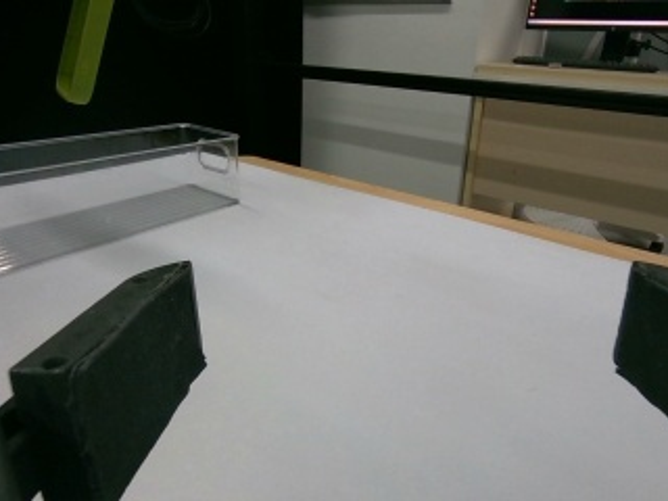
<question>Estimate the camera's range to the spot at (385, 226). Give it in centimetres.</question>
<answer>Looking through the camera, the spot at (385, 226) is about 45.1 cm away.</answer>
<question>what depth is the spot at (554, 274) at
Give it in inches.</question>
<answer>The distance from the camera to the spot at (554, 274) is 14.2 in.</answer>
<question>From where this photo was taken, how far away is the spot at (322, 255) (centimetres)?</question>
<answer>The estimated depth of the spot at (322, 255) from the camera is 38.9 cm.</answer>
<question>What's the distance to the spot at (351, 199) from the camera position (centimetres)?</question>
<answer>The spot at (351, 199) is at a depth of 52.6 cm.</answer>
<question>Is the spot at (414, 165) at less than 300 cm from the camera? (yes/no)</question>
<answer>yes</answer>
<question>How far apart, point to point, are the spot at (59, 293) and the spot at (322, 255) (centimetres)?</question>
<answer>The distance of the spot at (59, 293) from the spot at (322, 255) is about 19.2 cm.</answer>
